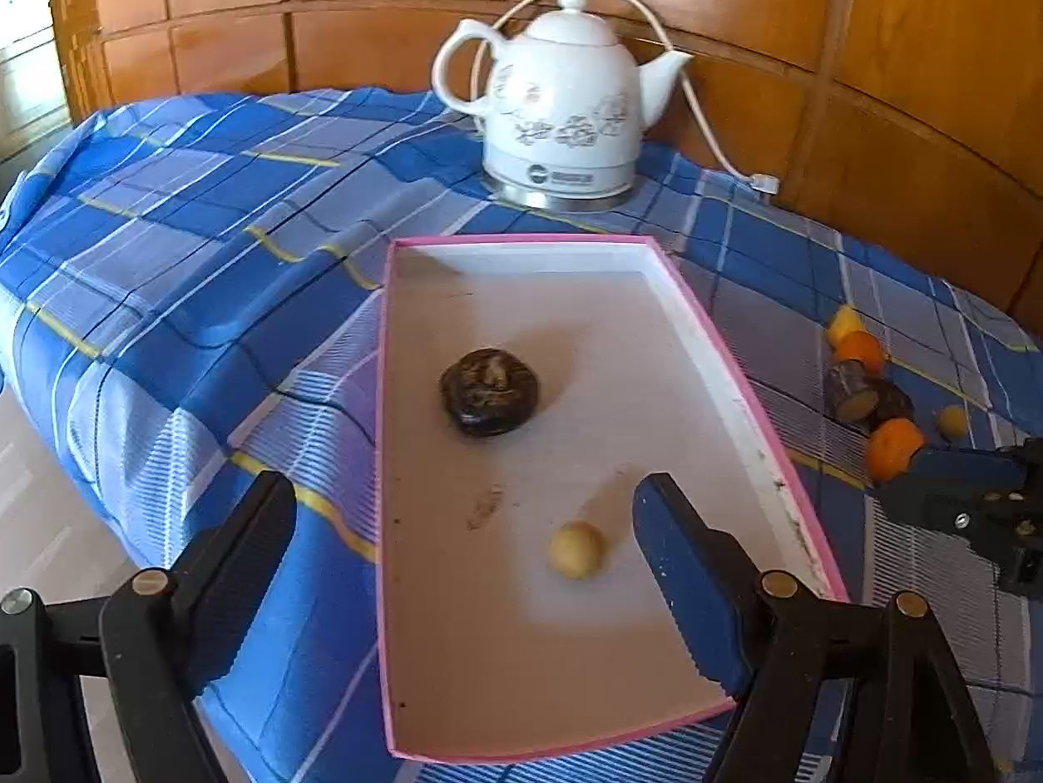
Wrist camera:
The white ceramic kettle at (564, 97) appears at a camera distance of 379 millimetres.
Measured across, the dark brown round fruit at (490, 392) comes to 47 millimetres.
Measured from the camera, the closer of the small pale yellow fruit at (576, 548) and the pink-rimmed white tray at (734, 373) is the small pale yellow fruit.
